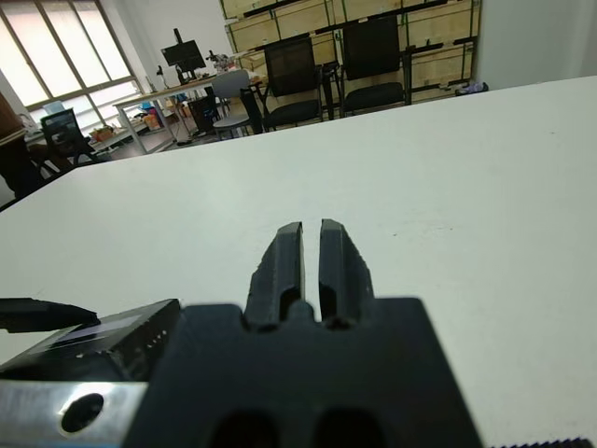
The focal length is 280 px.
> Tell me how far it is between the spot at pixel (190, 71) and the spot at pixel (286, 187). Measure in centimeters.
I get 384.8 cm.
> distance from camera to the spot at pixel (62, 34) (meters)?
About 3.517 m.
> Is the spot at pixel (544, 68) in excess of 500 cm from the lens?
No
